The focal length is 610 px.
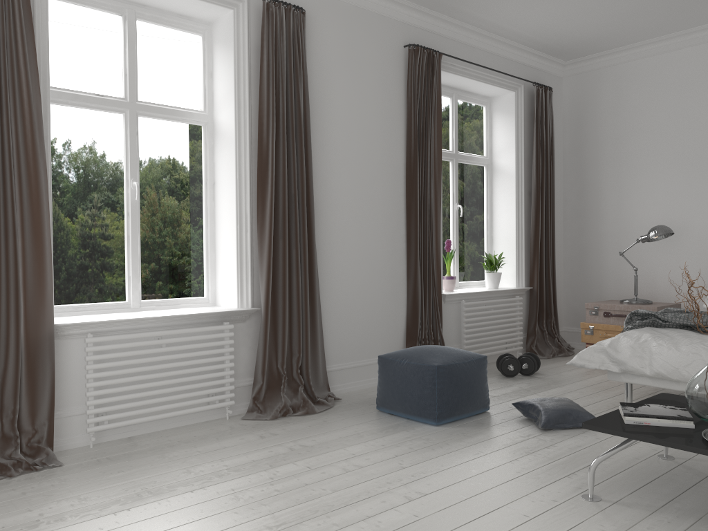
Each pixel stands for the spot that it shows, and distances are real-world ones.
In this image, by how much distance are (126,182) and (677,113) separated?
4895 mm

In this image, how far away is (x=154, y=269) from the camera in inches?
156

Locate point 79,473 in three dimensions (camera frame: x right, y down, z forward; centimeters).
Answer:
(-130, 98, 290)

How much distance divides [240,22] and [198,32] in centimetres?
35

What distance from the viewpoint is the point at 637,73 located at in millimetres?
5971

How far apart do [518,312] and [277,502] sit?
3.86 meters

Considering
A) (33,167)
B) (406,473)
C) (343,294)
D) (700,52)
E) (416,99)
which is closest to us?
(406,473)

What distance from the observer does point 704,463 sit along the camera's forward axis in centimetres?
295

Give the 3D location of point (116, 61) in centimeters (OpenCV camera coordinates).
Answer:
(-147, -126, 379)

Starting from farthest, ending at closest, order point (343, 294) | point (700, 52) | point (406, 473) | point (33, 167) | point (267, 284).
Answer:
point (700, 52)
point (343, 294)
point (267, 284)
point (33, 167)
point (406, 473)

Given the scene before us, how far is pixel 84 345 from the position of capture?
3330mm

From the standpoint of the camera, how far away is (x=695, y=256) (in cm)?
561

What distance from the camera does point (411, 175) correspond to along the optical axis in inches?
195

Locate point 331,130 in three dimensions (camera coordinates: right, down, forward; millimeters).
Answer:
(-164, -984, 4464)

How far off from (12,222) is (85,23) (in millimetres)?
1430

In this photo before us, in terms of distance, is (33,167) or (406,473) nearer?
(406,473)

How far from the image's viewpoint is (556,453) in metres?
3.11

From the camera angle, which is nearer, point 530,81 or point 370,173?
point 370,173

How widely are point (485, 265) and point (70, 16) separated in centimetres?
404

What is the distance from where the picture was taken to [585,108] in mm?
6383

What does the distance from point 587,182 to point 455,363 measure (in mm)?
3538

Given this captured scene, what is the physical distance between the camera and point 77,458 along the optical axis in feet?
10.2

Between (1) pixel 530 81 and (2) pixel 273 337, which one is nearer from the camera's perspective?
(2) pixel 273 337
